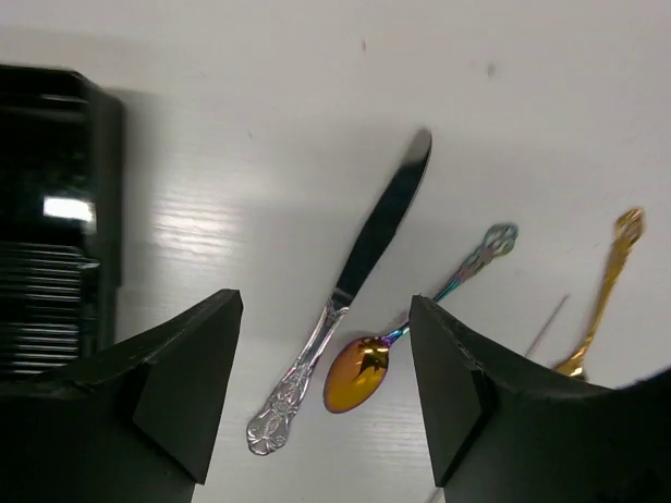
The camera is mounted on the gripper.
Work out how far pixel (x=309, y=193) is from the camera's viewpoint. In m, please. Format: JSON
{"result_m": 0.257}

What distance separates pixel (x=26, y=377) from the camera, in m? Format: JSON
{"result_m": 0.243}

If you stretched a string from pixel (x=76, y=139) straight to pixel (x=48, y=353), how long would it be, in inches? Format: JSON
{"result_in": 4.8}

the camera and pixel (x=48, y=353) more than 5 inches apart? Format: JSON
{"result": true}

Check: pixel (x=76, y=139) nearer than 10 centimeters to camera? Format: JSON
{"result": false}

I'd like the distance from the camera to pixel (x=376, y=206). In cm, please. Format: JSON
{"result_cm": 26.2}

